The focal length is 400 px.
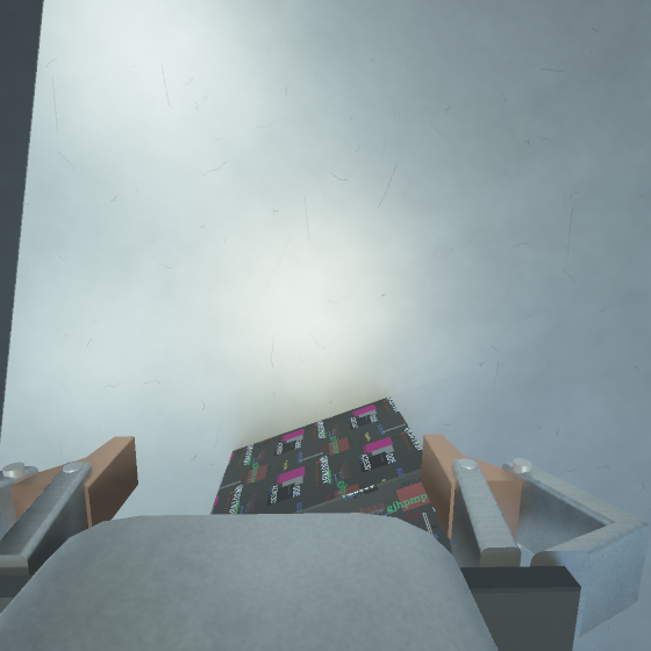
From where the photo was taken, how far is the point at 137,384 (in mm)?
269

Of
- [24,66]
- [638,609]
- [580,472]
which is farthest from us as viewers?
[24,66]

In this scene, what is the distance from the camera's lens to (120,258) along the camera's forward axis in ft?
0.835

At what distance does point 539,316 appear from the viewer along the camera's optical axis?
0.276 metres

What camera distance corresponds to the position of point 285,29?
0.238 m

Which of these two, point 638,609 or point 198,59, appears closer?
point 198,59

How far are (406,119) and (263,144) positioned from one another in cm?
8.9

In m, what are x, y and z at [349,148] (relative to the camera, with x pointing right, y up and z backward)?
(0.015, 0.110, -0.251)

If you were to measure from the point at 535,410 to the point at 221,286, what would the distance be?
234mm

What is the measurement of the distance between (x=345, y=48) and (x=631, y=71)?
0.179m

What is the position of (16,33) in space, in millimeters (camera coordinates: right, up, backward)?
(-723, 685, -949)

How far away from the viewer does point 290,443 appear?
0.261 meters

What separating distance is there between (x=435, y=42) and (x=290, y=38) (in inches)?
3.43

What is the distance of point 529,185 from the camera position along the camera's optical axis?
0.855 feet

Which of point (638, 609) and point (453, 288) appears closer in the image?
point (453, 288)

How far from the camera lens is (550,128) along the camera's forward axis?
0.837 feet

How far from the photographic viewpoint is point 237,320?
265mm
